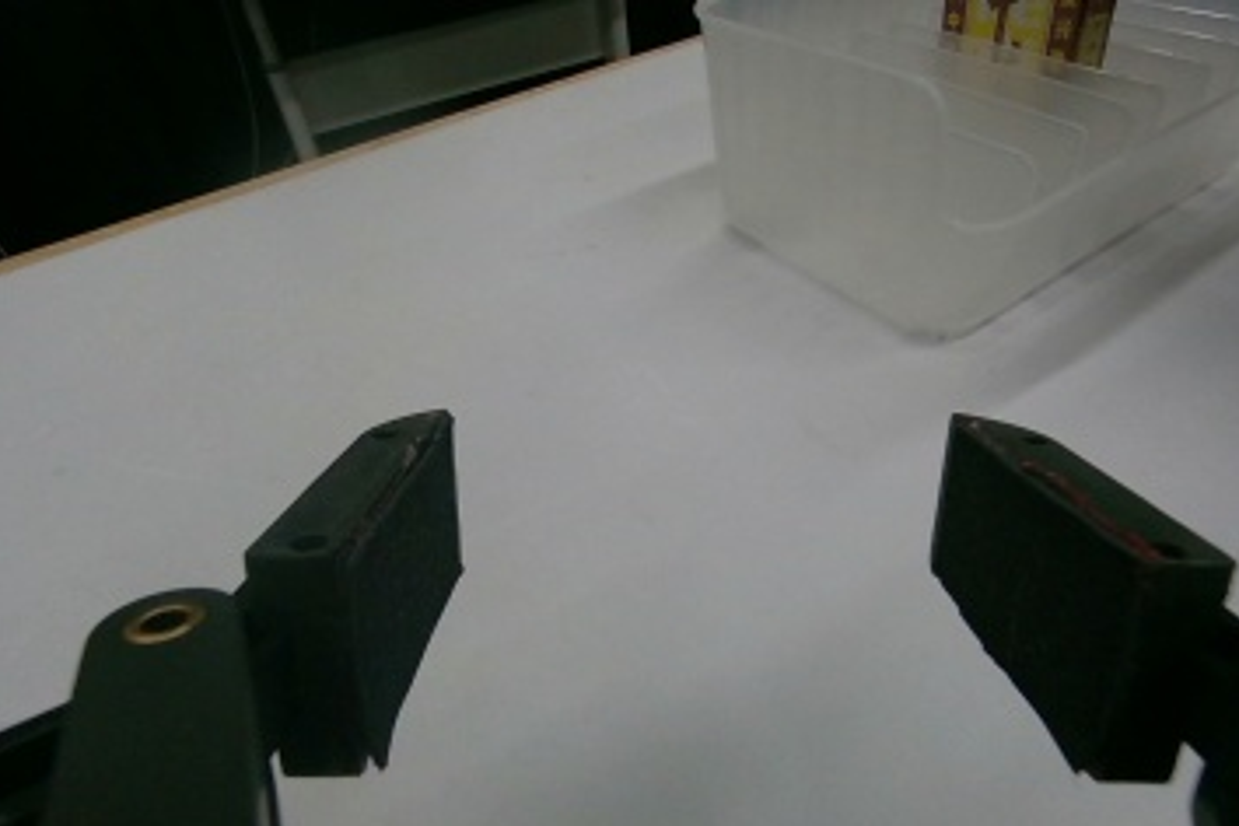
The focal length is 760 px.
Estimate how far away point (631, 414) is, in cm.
26.2
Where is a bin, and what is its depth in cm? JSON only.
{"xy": [939, 194], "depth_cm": 22.7}
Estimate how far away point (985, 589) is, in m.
0.09
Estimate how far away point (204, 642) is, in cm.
6.3
